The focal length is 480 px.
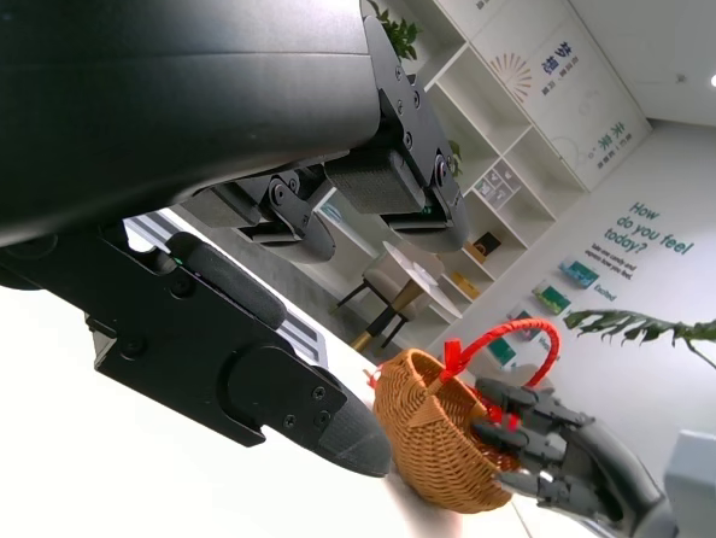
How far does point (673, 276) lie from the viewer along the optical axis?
2.892 metres

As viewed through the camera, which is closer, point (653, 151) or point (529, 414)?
point (529, 414)

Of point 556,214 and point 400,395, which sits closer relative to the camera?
point 400,395

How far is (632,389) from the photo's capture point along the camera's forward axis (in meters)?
2.679

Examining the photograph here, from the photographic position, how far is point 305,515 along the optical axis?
351 millimetres

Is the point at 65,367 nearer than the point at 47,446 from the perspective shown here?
No

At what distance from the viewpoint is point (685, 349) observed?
8.505 feet

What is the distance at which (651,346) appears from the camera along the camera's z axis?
2.734 metres

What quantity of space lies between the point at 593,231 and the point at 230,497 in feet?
12.358

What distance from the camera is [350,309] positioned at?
3.952 metres

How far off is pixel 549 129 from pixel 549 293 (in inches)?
49.42

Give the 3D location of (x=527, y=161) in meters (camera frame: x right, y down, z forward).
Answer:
(1.390, -0.886, 3.869)

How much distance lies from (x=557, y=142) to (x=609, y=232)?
2.607 feet

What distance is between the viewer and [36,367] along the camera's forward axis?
0.947ft

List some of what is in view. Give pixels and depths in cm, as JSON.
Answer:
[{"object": "basket", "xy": [445, 445], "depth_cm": 45.9}]

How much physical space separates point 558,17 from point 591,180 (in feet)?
4.103

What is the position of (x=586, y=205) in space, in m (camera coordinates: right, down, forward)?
(1.826, -0.507, 3.748)

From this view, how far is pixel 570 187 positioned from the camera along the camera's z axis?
3925mm
